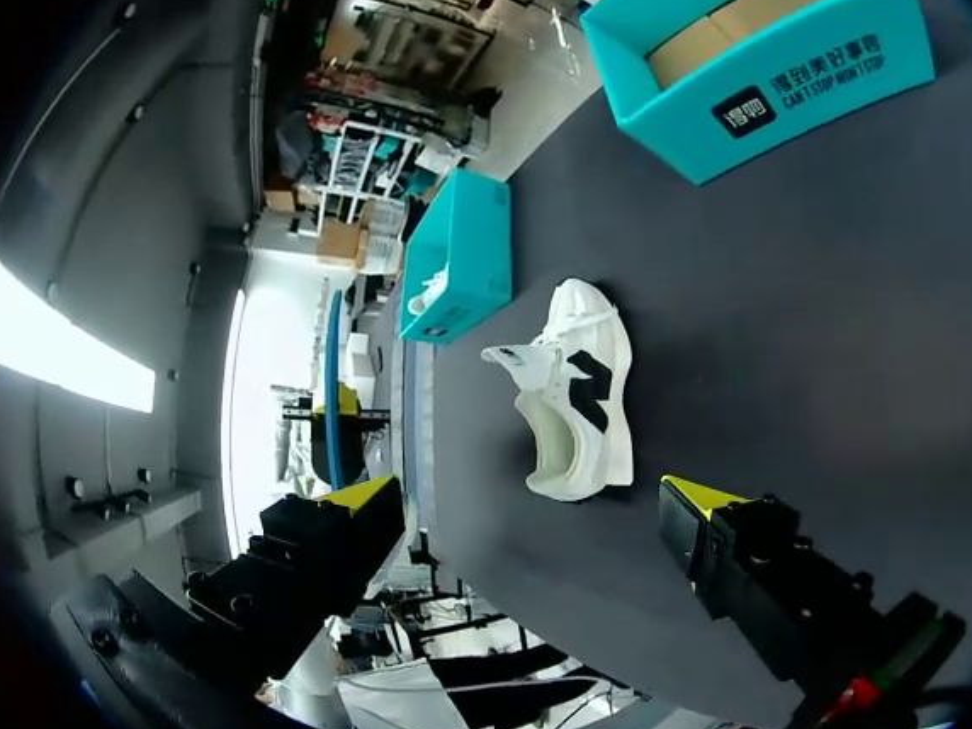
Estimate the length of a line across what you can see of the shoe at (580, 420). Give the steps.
Physical span ≈ 20.8 cm
Edges: (547, 325), (604, 487)
Apparent span = √((604 - 547)² + (487 - 325)²) = 172 px
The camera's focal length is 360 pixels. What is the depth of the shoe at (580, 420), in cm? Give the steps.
Distance = focal length × physical span / apparent span = 360 × 20.8 / 172 = 43.5 cm
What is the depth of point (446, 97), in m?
2.864
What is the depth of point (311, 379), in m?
3.589
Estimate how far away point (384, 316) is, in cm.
192.3
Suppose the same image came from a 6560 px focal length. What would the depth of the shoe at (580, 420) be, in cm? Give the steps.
Distance = focal length × physical span / apparent span = 6560 × 20.8 / 172 = 793.3 cm
